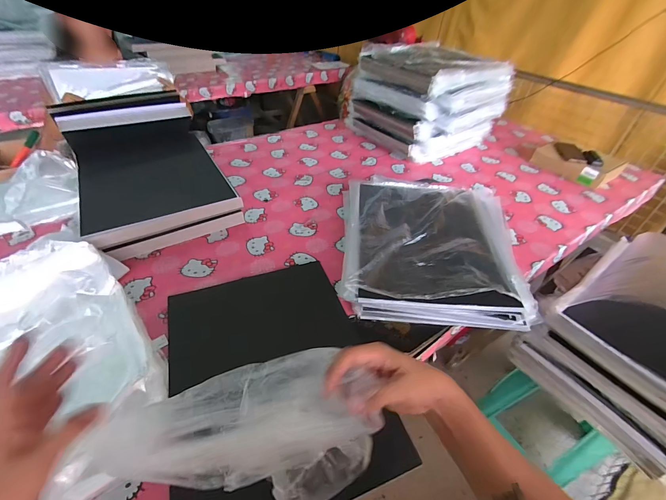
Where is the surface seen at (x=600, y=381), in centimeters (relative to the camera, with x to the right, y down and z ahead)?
(74.3, 36.6, 86.6)

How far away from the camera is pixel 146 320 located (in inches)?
27.71

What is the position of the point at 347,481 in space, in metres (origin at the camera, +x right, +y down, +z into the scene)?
(0.018, 0.295, 0.398)

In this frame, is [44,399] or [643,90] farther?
[643,90]

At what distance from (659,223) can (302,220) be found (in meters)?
1.811

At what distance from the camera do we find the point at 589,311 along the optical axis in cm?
89.5

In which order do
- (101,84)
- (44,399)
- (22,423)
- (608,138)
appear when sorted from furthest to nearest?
(608,138)
(101,84)
(44,399)
(22,423)

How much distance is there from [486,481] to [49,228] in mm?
1277

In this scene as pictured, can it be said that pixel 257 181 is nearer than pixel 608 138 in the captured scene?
Yes

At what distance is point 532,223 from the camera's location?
3.486ft

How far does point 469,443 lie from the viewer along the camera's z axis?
1.115 ft

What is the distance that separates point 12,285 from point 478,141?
1.760m

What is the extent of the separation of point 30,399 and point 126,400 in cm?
32.2

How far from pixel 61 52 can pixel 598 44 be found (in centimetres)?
256.6

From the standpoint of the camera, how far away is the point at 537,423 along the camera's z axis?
1493 millimetres

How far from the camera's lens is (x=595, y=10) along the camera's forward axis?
159.2cm

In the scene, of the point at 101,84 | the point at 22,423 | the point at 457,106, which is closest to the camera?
the point at 22,423

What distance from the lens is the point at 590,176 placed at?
1.231m

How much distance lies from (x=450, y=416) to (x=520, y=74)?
2.127 m

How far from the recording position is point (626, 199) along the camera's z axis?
1209 millimetres

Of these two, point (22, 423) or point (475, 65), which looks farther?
point (475, 65)

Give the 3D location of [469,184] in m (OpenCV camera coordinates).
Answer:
(0.540, -0.259, 1.230)

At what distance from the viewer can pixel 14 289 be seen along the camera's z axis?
684mm
